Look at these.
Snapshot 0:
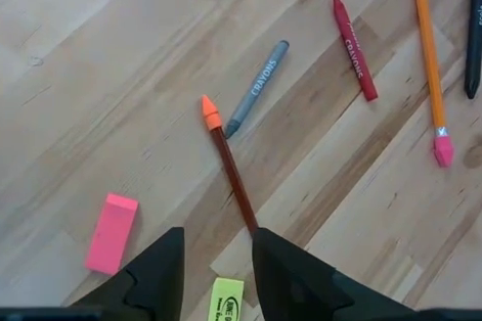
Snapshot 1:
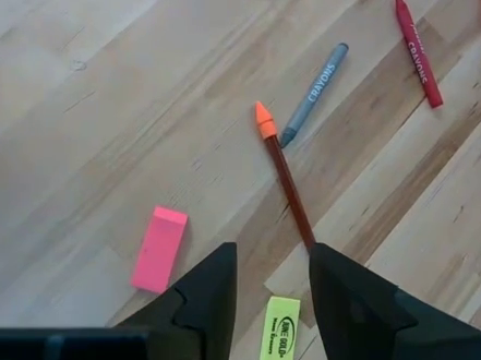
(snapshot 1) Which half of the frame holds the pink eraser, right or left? left
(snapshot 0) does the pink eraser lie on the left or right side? left
